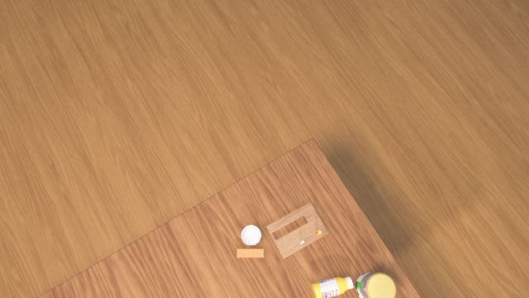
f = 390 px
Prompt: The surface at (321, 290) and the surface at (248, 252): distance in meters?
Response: 0.210

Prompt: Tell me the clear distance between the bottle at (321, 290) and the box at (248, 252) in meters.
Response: 0.142

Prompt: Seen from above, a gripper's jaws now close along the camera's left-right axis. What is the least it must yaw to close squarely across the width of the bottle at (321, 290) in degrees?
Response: 73

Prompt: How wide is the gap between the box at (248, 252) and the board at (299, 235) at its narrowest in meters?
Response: 0.034

